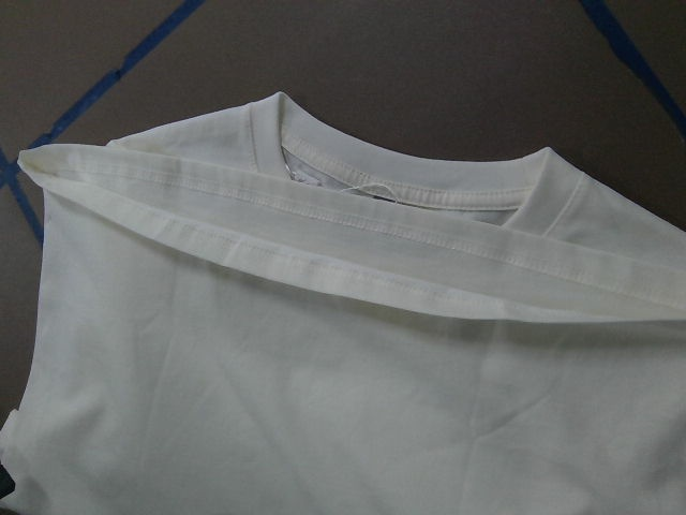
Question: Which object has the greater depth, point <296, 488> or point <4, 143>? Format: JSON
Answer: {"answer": "point <4, 143>"}

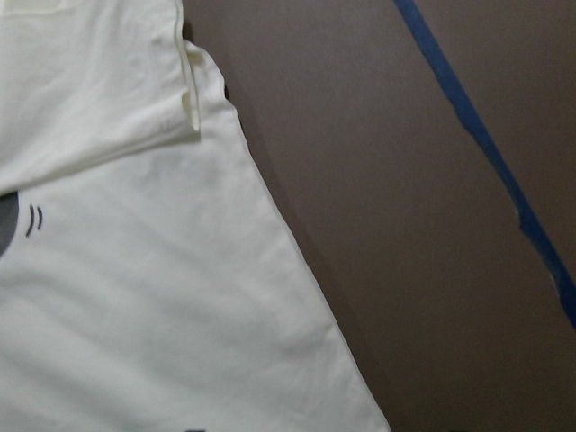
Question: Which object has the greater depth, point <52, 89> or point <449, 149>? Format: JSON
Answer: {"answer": "point <52, 89>"}

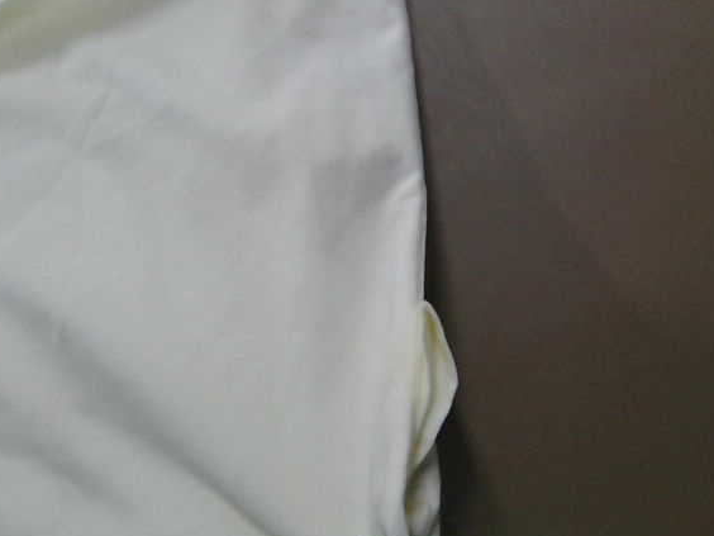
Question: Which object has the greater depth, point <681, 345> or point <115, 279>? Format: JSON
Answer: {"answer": "point <115, 279>"}

